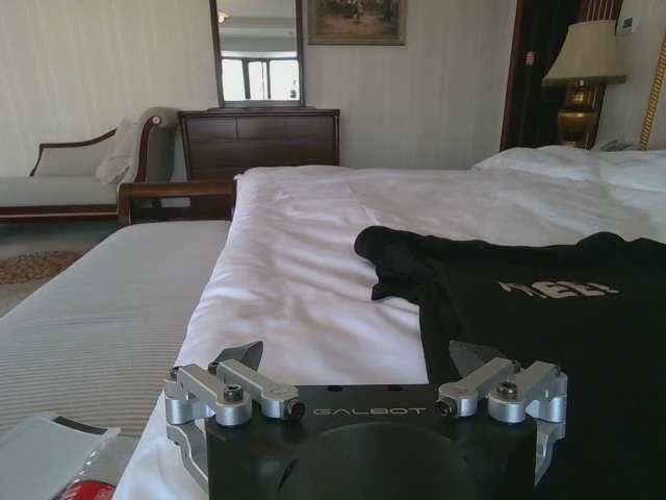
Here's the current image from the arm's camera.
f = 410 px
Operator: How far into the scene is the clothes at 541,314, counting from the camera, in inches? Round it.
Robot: Around 17in
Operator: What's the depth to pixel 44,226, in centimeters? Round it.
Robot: Around 325cm
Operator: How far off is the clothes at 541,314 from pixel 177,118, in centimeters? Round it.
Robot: Around 299cm
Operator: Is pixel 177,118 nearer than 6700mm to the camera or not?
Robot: Yep
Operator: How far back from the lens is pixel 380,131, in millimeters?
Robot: Around 3585mm
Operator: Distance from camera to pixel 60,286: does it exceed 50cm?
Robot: Yep
